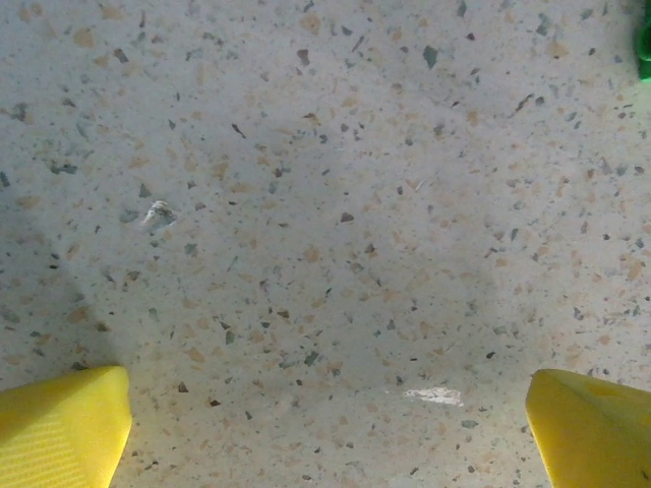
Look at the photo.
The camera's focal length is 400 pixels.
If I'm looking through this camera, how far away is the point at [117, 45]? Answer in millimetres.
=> About 78 millimetres from the camera.
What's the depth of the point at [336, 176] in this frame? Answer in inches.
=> That's 3 inches.
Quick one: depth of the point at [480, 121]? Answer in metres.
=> I'd say 0.09 metres.
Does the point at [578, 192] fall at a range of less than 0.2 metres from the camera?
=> yes
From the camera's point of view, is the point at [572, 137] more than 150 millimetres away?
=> no
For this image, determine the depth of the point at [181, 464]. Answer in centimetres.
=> Around 10 centimetres.
